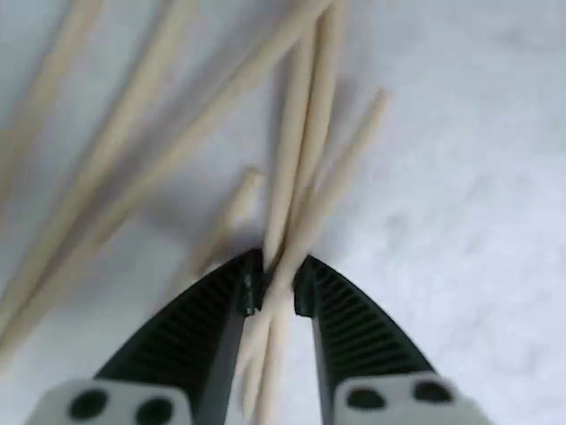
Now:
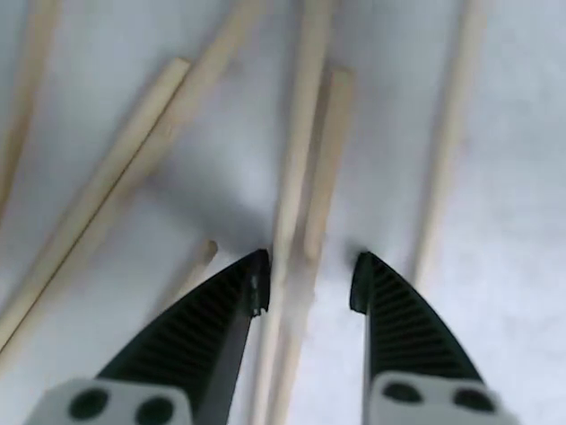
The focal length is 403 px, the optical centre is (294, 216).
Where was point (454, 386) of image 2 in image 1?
on the gripper
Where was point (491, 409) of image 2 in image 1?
on the gripper
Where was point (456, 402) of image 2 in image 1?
on the gripper
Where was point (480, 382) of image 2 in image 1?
on the gripper
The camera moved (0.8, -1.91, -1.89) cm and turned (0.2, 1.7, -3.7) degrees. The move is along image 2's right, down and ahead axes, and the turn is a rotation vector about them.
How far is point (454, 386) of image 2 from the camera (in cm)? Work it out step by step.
In image 1: it moves with the camera, so can't triangulate
Estimated depth ≈ 7.8 cm
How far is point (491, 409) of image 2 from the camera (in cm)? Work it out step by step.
In image 1: it moves with the camera, so can't triangulate
Estimated depth ≈ 7.3 cm
